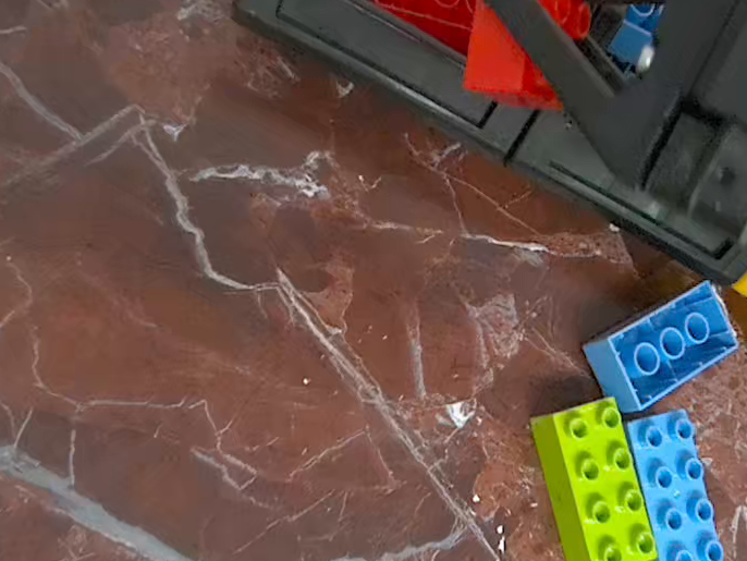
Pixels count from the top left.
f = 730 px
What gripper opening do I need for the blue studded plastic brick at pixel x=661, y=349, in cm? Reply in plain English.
The blue studded plastic brick at pixel x=661, y=349 has a width of 3.3cm.
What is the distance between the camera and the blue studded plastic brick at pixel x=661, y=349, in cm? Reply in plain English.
The camera is separated from the blue studded plastic brick at pixel x=661, y=349 by 31.9cm.
